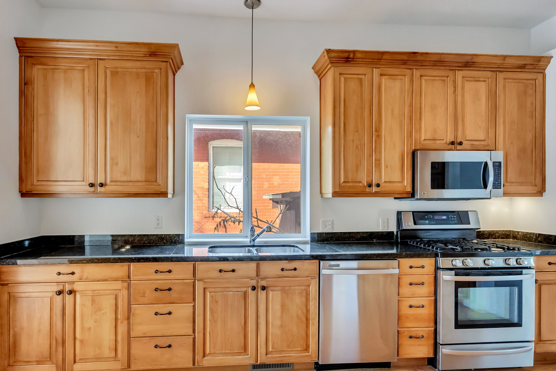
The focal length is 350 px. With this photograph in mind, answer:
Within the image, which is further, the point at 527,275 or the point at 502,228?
the point at 502,228

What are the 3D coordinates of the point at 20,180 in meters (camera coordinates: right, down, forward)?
(-1.90, -0.04, 2.45)

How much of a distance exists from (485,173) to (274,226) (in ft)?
5.93

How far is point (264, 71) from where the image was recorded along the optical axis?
315 centimetres

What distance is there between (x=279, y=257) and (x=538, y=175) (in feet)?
7.79

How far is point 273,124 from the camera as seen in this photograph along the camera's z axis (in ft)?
10.4

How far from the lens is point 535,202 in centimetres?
330

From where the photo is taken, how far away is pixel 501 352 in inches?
106

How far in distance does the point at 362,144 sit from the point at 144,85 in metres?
1.77

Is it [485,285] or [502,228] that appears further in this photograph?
[502,228]

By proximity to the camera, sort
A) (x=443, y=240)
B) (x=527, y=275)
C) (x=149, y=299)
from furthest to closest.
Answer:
1. (x=443, y=240)
2. (x=527, y=275)
3. (x=149, y=299)

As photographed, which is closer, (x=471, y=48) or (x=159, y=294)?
(x=159, y=294)

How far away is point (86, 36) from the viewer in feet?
9.51

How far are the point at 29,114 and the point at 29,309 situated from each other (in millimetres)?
1393

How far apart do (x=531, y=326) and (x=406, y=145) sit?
1.65 metres

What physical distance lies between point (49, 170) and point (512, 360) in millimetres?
3748

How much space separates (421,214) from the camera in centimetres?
332

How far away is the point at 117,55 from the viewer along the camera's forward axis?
8.45 ft

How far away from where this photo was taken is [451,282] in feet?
8.78

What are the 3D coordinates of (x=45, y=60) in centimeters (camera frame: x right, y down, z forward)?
(-173, -93, 251)

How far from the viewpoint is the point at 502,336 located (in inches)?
108

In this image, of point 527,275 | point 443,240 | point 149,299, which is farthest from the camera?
point 443,240

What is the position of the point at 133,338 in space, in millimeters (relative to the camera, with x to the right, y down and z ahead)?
(-1004, 1058, 2318)
